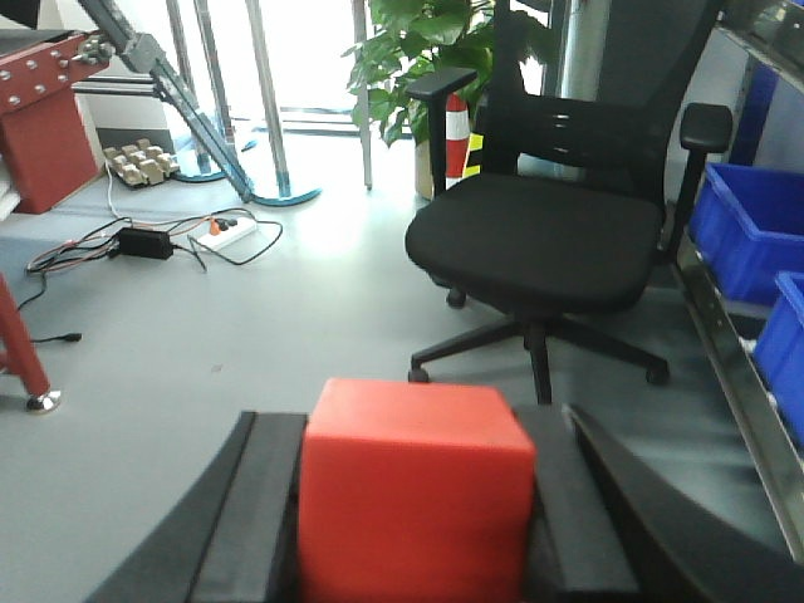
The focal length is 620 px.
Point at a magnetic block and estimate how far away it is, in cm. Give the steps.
Pixel: (417, 484)
Endpoints: (301, 489), (532, 499)
Size in pixels = √((532 − 301)² + (499 − 489)²) = 231 px
Physical size ≈ 3.2 cm
Depth = focal length × physical size / size in pixels = 620 × 3.2 / 231 = 8.6 cm
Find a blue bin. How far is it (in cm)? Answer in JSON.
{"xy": [746, 225], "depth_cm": 119.0}
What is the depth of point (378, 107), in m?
2.317
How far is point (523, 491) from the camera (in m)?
0.085
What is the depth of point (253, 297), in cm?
189.1
